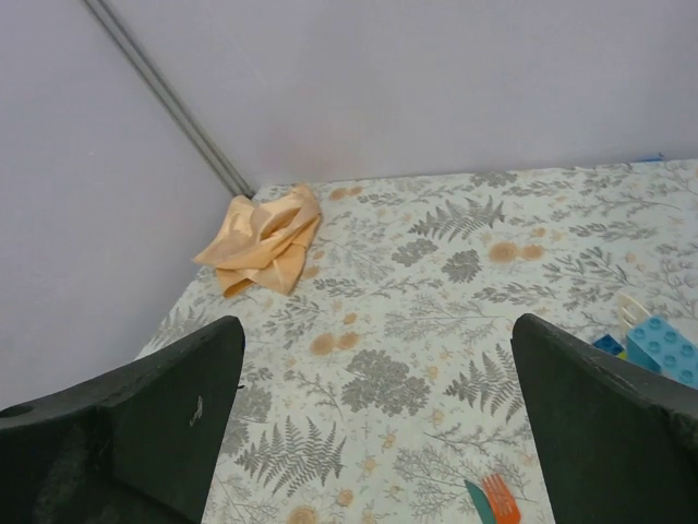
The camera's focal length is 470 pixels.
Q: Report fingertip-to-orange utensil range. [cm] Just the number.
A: 38.8
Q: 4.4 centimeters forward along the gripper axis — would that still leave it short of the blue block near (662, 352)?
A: Yep.
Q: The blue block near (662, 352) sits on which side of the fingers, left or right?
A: right
